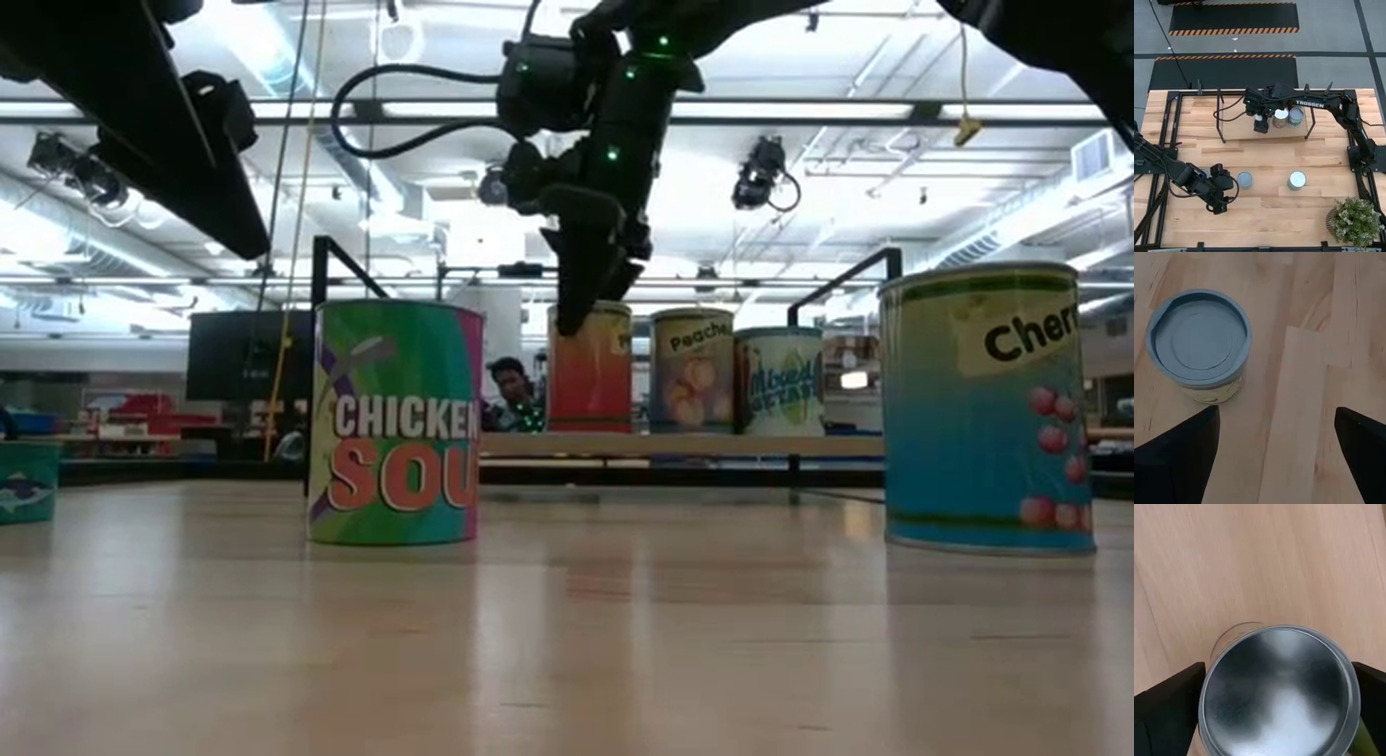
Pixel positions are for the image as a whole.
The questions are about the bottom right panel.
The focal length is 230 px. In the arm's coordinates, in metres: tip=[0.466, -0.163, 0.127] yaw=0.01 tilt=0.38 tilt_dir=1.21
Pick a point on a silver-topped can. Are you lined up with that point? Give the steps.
Silver-topped can: at (1280, 692)
Spot straight below the gripper: (1280, 670)
Error right in the image ≈ -0.002 m
Error up in the image ≈ -0.008 m
Image right, in the arm's axes = (cos(yaw), sin(yaw)) = (cos(0.01), sin(0.01)) = (1.000, 0.010)
Image up, in the arm's axes = (-sin(yaw), cos(yaw)) = (-0.010, 1.000)
Move = error right · image right + error up · image up = -0.002 · (1.000, 0.010) + (-0.008) · (-0.010, 1.000) = (-0.002, -0.008) m
New position = tip + move = (0.466, -0.163) + (-0.002, -0.008) = (0.464, -0.171) m
Length of the move = √((-0.002)² + (-0.008)²) = 0.008 m
Lined up (within 0.02 m)? 0.008 < 0.02, so yes
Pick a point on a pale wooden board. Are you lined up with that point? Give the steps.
Pale wooden board: at (1246, 567)
Spot straight below the gripper: (1280, 670)
Error right in the image ≈ -0.009 m
Error up in the image ≈ 0.070 m
Image right, in the arm's axes = (cos(yaw), sin(yaw)) = (cos(0.01), sin(0.01)) = (1.000, 0.010)
Image up, in the arm's axes = (-sin(yaw), cos(yaw)) = (-0.010, 1.000)
Move = error right · image right + error up · image up = -0.009 · (1.000, 0.010) + 0.070 · (-0.010, 1.000) = (-0.010, 0.070) m
New position = tip + move = (0.466, -0.163) + (-0.010, 0.070) = (0.456, -0.093) m
Length of the move = √((-0.010)² + 0.070²) = 0.071 m
Lined up (within 0.02 m)? 0.071 ≥ 0.02, so no
